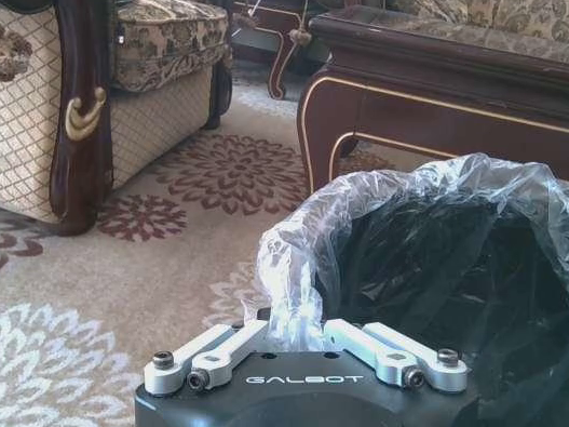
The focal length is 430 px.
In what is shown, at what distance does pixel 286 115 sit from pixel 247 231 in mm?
984

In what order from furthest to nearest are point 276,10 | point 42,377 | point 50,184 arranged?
point 276,10
point 50,184
point 42,377

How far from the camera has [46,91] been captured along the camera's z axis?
0.734 m

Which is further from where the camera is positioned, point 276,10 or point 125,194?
point 276,10

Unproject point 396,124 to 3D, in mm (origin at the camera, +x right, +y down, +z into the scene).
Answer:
(210, -165, 805)

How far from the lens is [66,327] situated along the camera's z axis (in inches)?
27.21

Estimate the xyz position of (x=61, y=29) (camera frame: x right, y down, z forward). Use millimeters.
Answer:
(-378, -311, 703)

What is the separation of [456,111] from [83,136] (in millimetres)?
695

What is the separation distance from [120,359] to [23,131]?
0.449 m

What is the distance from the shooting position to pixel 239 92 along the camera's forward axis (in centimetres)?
207.2

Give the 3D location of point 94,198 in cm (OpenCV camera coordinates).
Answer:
(-41.3, -3.3, 90.8)

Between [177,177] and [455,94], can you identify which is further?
[177,177]

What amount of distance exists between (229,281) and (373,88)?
466 millimetres

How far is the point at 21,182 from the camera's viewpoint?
0.780 meters

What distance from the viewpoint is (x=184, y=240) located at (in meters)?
0.960

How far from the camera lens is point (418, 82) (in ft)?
2.498

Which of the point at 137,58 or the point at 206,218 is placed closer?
the point at 137,58

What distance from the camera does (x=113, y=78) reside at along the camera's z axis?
2.873ft

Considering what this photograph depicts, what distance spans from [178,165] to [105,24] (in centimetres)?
53.9

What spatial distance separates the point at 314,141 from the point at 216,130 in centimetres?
80.6

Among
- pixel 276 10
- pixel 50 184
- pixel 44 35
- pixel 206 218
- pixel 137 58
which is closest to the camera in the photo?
pixel 44 35

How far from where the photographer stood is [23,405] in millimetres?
564

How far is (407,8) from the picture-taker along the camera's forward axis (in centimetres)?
176.2
